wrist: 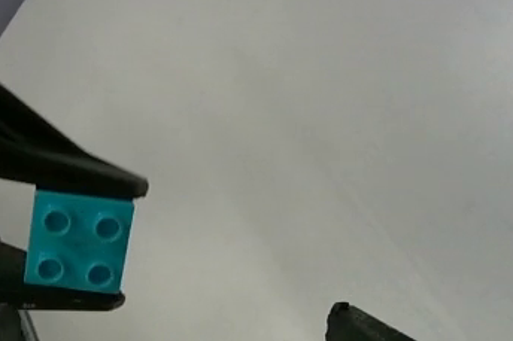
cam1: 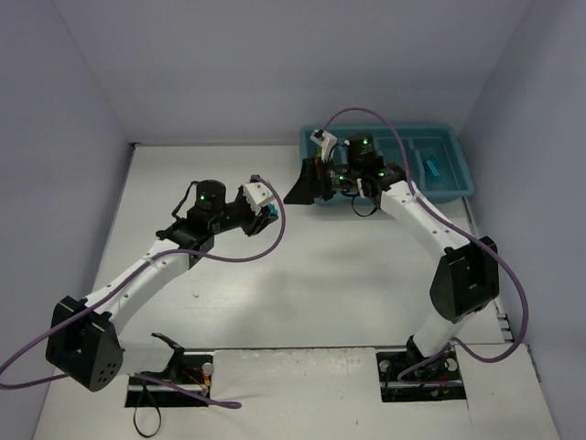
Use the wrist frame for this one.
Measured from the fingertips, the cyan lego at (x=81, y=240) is 0.055 meters away.
